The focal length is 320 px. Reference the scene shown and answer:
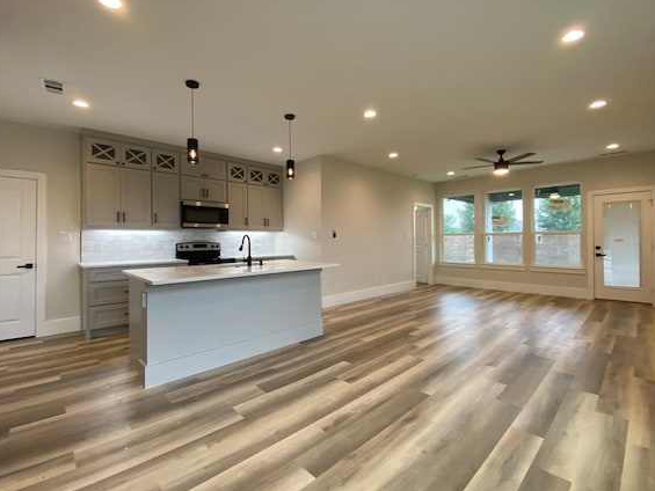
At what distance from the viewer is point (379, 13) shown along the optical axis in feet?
7.20

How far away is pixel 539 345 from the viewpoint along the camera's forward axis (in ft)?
12.7

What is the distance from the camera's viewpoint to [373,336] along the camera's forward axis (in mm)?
4186

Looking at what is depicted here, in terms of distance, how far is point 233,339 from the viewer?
3.31m

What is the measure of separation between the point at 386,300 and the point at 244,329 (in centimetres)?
371

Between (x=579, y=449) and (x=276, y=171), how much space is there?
5.83m

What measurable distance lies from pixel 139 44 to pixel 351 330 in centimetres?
384

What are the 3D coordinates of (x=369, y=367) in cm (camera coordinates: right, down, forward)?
(40, 119, 321)

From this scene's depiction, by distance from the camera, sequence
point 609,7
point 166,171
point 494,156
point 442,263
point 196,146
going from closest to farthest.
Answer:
point 609,7, point 196,146, point 166,171, point 494,156, point 442,263

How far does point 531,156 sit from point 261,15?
240 inches

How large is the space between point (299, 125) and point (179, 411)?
3509mm

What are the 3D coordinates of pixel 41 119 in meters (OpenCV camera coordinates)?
(-3.64, -1.60, 3.92)

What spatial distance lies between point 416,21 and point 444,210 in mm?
7010

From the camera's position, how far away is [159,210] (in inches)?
195

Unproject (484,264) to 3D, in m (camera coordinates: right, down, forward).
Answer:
(3.81, 0.45, 8.07)

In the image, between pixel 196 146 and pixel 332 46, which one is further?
pixel 196 146

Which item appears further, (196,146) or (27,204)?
(27,204)

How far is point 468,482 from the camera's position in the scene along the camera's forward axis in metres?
1.77

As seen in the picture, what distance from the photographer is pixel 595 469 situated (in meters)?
1.88

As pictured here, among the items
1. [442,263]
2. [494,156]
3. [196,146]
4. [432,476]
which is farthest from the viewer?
[442,263]

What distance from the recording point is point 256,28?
2.31 m

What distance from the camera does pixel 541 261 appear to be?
7.31m

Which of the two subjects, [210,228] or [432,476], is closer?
[432,476]
